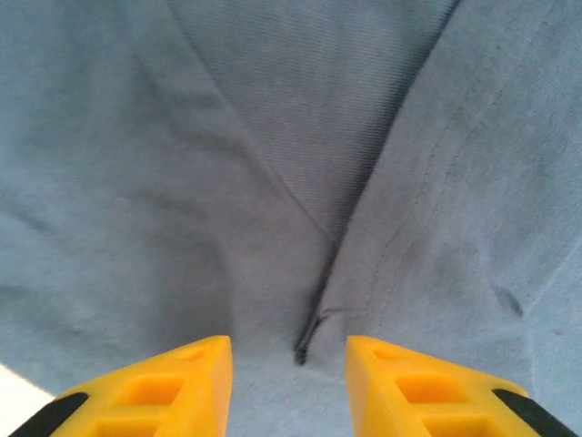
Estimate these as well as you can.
Operator: How far back from the lens is the t-shirt at (273, 137) (metres)? Round it. Leave out the unit.
Robot: 0.09
Operator: Under 0.051m from the camera, point (136, 305)? Yes or no?
Robot: no
Operator: Please compute the straight-line distance between point (178, 237) and point (86, 144). [metres] Round it. Leave out the unit.
Robot: 0.03
Operator: For the log: distance between point (38, 140) and the t-shirt at (273, 137) (metres)? Round it. Leave out the unit.
Robot: 0.05
